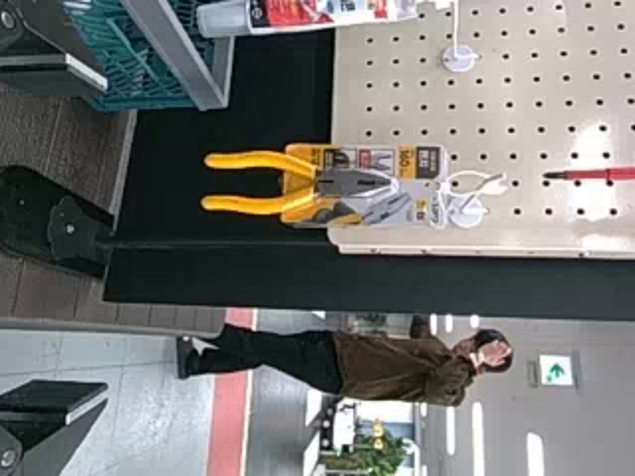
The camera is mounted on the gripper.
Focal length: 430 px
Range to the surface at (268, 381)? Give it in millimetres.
2381 millimetres
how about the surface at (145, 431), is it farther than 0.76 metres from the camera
yes
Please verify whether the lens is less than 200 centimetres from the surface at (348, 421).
no
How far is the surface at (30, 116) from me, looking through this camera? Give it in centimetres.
39.5 centimetres
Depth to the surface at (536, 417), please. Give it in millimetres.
3369 millimetres
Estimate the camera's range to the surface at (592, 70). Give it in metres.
0.444 metres
